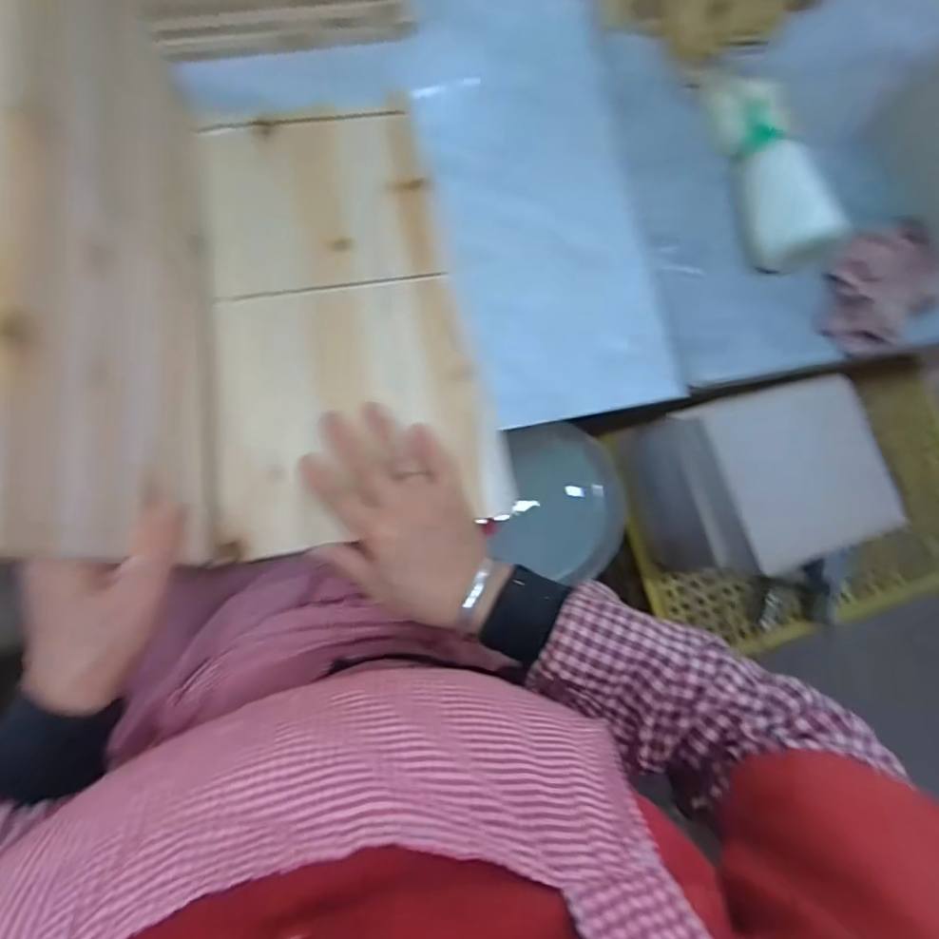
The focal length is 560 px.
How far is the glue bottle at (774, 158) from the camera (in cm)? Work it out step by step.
Endpoints: (708, 69), (806, 265)
Physical span ≈ 19.0 cm
Apparent span = √((806 − 708)² + (265 − 69)²) = 219 px
Distance from the camera = focal length × physical span / apparent span = 560 × 19.0 / 219 = 48.6 cm
